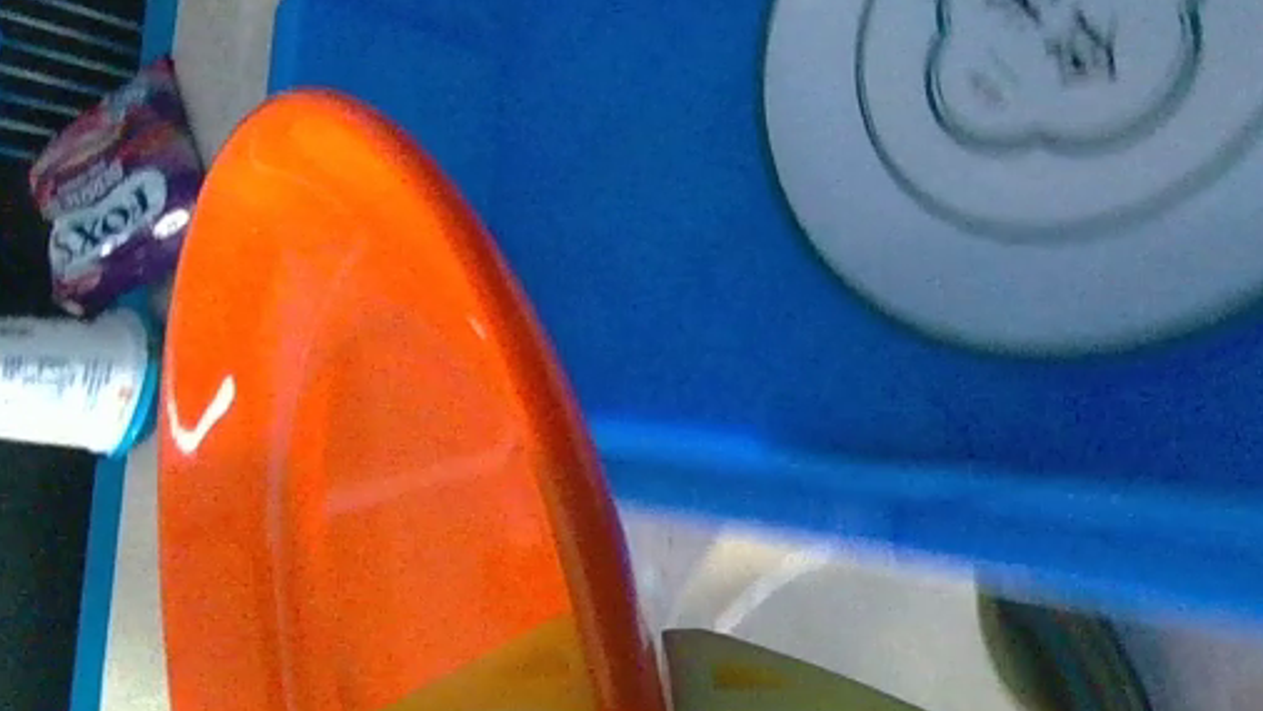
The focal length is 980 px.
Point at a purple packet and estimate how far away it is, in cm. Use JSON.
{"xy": [118, 180], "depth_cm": 59.5}
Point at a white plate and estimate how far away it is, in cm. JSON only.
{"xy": [1099, 53], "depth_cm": 24.7}
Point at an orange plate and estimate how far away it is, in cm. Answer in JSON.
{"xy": [383, 497], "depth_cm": 15.8}
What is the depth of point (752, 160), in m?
0.326
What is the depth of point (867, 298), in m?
0.268
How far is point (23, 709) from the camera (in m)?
0.671
